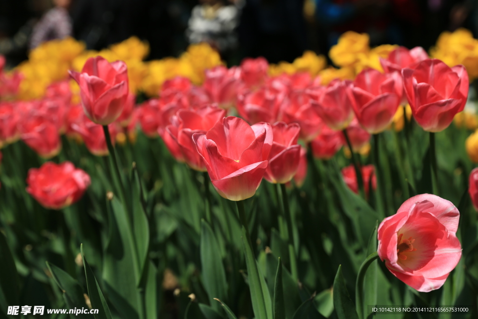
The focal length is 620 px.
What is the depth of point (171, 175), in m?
0.886
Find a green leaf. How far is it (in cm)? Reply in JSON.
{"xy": [213, 266], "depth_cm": 60.2}
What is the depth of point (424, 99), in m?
0.519
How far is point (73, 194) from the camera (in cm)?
71.7
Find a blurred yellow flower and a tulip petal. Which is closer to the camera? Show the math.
Blurred yellow flower: pixel (349, 48), depth ~ 92.1 cm
Tulip petal: pixel (437, 210), depth ~ 44.9 cm
Depths: 44.9 < 92.1
Closer: tulip petal
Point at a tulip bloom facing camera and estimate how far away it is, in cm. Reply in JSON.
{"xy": [421, 241], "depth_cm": 46.4}
